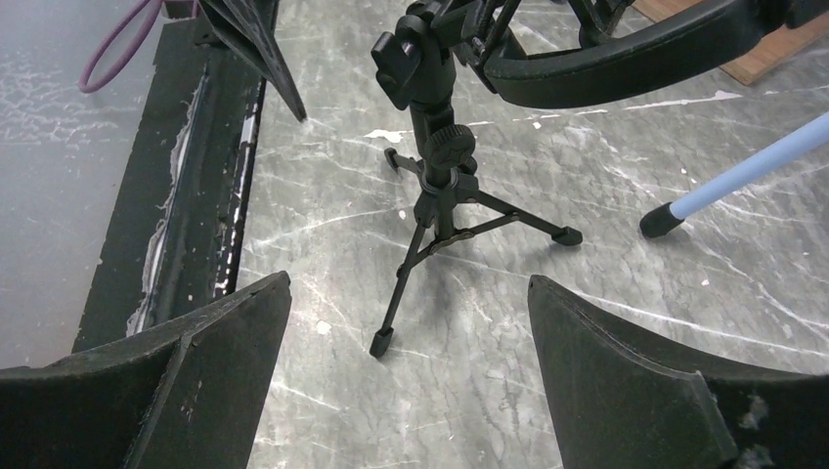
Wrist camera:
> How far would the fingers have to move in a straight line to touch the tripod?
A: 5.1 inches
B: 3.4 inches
B: 3.4 inches
